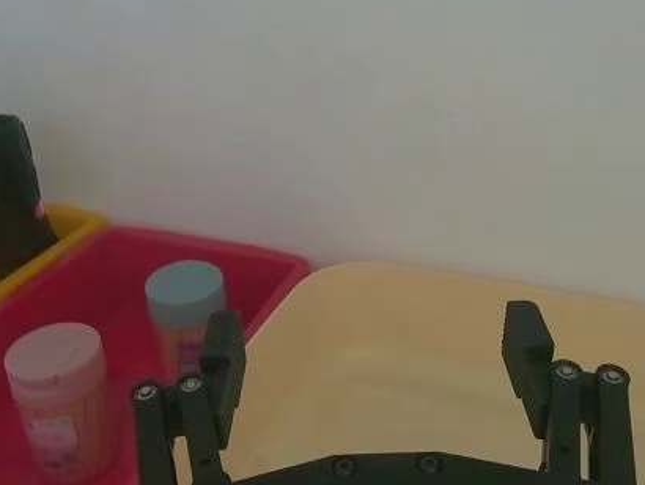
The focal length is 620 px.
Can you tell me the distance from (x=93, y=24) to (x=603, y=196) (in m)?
0.366

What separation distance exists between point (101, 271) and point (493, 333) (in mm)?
298

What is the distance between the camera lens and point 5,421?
1.325ft

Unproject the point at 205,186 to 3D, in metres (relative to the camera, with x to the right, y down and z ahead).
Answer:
(-0.088, -0.043, 0.472)

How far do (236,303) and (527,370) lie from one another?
1.113 ft

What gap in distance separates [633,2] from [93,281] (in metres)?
0.410

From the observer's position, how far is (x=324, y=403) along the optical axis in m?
0.416

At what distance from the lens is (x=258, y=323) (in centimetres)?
38.1

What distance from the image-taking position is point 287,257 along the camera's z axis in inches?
17.91

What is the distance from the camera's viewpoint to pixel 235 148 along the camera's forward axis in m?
0.446

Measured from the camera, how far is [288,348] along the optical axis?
399mm

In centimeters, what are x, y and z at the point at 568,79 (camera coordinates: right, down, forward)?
(14.0, -9.3, 34.1)

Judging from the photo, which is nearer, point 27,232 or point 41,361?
point 41,361

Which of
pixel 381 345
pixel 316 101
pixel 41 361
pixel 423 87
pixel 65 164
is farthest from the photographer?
pixel 65 164

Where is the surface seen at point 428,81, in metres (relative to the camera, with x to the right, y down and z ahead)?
(0.065, -0.099, 0.371)

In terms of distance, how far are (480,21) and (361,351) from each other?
9.33 inches

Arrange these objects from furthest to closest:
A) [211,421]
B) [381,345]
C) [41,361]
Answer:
[381,345] > [41,361] > [211,421]

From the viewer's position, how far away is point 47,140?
1.670ft

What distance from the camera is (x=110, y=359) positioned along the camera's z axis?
45.8 cm

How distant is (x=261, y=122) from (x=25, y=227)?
194mm

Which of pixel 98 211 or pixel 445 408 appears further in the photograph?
pixel 98 211

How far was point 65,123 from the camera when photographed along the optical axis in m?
0.494

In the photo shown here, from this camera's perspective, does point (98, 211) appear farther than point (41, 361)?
Yes
